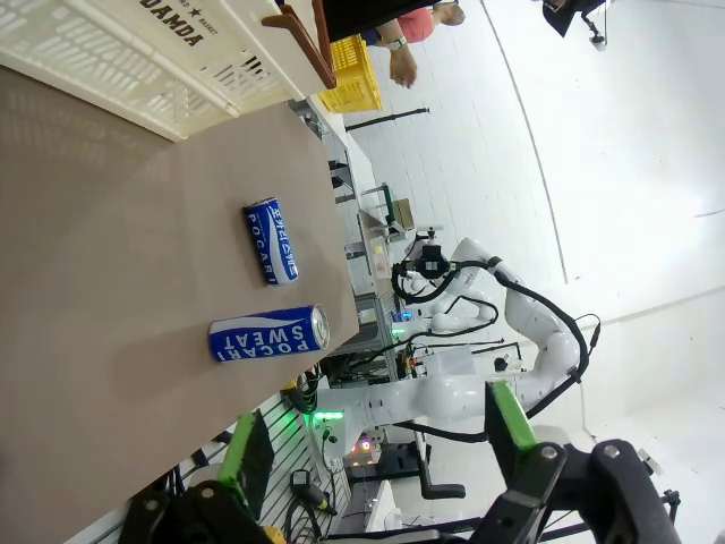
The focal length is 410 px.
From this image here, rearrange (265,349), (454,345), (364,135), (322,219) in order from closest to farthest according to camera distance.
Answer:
(265,349), (322,219), (454,345), (364,135)

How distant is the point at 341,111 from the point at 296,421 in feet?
3.633

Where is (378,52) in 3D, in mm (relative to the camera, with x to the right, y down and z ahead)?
(180, -2625, 4287)

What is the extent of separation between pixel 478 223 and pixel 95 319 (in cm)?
423.7

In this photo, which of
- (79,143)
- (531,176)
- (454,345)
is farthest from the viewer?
(531,176)

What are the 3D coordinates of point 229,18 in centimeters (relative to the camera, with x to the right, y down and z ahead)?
(-9.9, -19.3, 25.1)

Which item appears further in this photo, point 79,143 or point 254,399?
point 254,399

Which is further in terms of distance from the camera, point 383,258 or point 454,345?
point 454,345

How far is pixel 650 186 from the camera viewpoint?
3582mm

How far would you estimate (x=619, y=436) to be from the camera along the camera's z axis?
11.798 ft

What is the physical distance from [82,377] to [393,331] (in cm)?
270.8

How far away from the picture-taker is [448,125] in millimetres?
4197

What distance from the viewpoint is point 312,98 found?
122.8 centimetres

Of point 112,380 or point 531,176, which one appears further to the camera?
point 531,176

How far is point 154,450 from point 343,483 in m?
1.019

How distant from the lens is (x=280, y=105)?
868 millimetres

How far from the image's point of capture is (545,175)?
12.961 ft

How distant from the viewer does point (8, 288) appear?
204 mm

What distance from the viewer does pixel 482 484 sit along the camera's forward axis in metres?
3.561

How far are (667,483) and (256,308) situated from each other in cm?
392.1

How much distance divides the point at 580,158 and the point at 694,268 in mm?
1800

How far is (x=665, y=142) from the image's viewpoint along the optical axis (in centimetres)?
346.0

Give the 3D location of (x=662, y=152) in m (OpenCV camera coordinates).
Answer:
(3.250, -1.372, 3.487)
